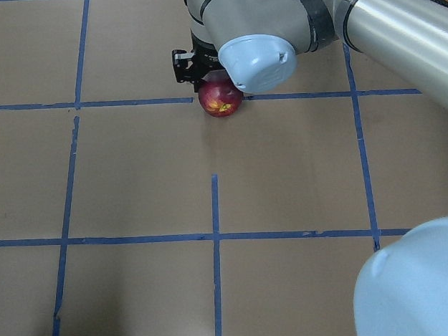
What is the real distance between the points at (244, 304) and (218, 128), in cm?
28.5
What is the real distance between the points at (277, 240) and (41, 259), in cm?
37.0
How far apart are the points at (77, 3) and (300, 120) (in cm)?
48.9
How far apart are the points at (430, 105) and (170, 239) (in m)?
0.494
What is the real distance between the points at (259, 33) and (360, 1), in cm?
10.6
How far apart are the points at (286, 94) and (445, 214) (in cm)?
31.4
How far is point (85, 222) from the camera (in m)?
0.802
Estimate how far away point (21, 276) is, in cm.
77.4
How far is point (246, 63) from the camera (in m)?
0.525
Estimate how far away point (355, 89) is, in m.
0.876
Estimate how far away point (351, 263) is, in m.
0.759
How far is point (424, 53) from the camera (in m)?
0.420
